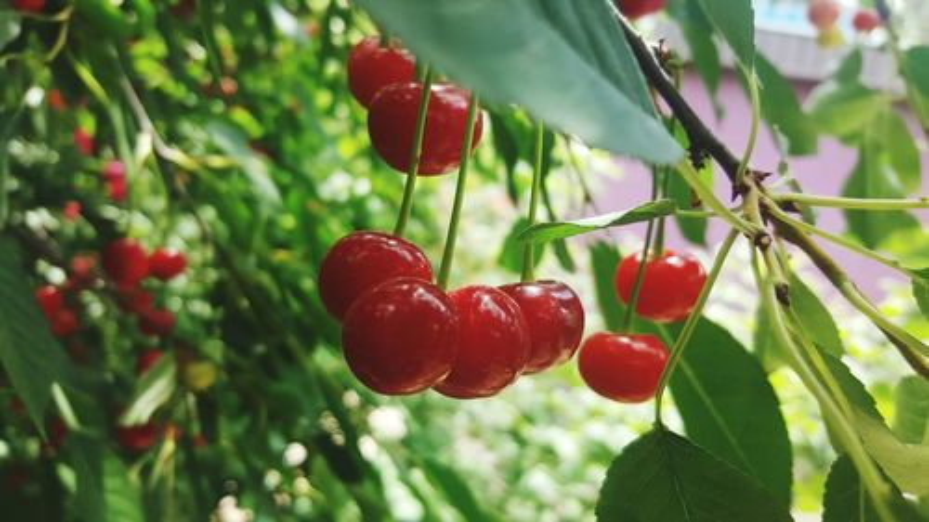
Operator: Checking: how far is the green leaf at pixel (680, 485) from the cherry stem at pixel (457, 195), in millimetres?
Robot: 62
